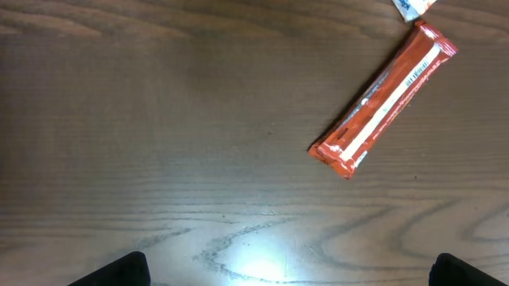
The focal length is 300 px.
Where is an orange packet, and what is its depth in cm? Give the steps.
Location: (341, 149)
Edge pixels: (328, 165), (440, 32)
Apparent size = √((440 - 328)² + (165 - 32)²) = 174 px
Actual size ≈ 17.3 cm
Depth = focal length × actual size / apparent size = 300 × 17.3 / 174 = 29.8 cm
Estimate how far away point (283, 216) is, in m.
0.308
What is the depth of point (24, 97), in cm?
24.8
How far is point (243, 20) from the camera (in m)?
0.278
